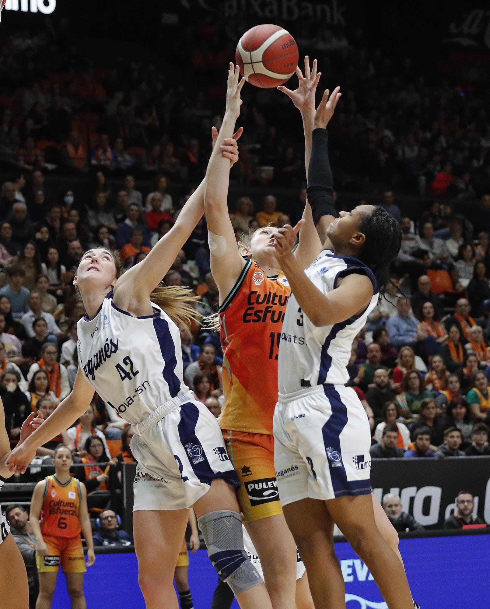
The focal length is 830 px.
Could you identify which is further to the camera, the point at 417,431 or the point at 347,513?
the point at 417,431

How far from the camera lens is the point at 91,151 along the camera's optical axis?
54.6ft

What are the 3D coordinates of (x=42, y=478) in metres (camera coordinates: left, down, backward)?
(2.37, 2.03, -9.67)

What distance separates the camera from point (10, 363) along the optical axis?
10.6 metres

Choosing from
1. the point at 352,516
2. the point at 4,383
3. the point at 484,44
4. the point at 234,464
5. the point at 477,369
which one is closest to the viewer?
the point at 352,516

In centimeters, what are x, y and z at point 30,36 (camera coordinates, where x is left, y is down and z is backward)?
(478, -596, -1845)

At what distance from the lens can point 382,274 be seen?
13.2 feet

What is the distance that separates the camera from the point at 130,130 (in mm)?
17688

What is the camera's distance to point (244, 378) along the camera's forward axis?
443cm

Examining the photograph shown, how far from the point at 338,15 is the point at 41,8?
29.2 feet

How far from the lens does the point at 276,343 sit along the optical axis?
445 centimetres

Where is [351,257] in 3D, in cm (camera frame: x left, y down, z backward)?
(-50, -22, -387)

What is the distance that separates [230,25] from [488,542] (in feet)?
51.2

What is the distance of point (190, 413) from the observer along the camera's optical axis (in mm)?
4160

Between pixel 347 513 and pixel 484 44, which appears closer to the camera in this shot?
pixel 347 513

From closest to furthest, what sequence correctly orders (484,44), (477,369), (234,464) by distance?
(234,464)
(477,369)
(484,44)

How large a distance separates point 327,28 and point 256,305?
2001 centimetres

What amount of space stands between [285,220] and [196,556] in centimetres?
819

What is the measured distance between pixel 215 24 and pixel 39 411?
17.7m

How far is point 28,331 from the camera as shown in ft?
39.4

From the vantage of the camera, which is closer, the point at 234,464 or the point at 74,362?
the point at 234,464

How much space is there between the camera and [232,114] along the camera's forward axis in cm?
436

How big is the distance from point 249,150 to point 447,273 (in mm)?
5533
